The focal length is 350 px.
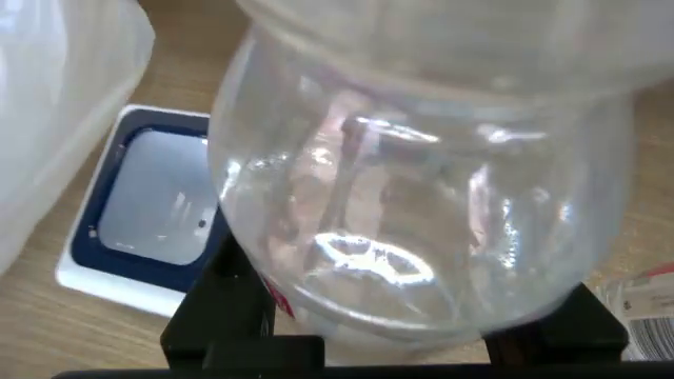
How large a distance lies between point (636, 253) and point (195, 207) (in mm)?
281

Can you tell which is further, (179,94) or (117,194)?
(179,94)

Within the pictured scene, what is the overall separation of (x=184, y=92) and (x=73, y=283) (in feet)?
0.62

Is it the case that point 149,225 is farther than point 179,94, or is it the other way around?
point 179,94

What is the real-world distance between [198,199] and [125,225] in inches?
1.66

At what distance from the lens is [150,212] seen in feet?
0.65

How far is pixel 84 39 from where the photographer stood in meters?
0.23

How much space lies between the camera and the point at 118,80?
0.829 feet

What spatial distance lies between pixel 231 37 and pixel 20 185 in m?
0.21

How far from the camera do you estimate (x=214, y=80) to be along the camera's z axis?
0.31 metres

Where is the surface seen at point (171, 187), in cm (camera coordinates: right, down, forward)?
(-9.7, 0.0, 20.2)

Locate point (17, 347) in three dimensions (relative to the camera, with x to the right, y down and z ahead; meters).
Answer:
(-0.217, 0.109, 0.233)

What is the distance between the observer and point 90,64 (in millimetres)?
237

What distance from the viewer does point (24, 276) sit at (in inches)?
9.95

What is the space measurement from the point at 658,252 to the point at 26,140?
40.9cm

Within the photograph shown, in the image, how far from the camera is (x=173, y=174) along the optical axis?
20.4cm

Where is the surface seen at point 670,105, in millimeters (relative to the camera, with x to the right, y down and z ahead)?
(264, -65, 269)

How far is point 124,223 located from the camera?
0.19m

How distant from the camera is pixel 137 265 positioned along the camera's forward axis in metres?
0.18

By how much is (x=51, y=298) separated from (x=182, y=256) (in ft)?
0.48

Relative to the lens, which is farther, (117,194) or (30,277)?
(30,277)
